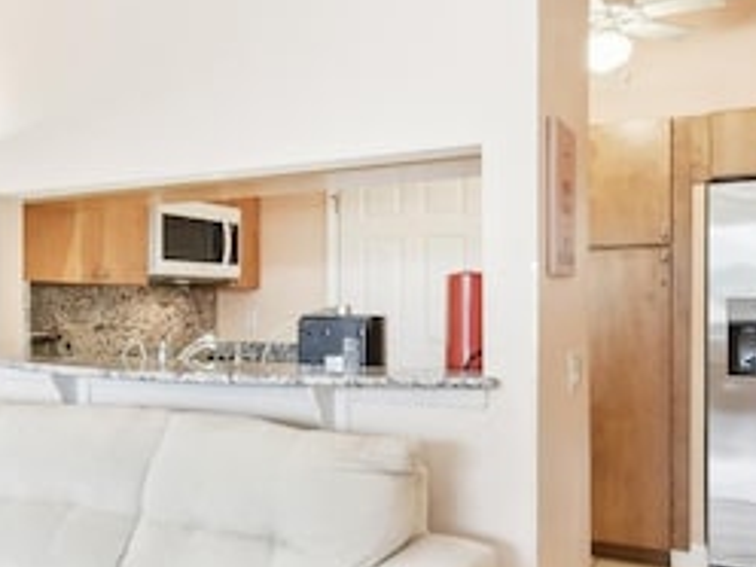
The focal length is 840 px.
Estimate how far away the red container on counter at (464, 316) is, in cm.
226.8
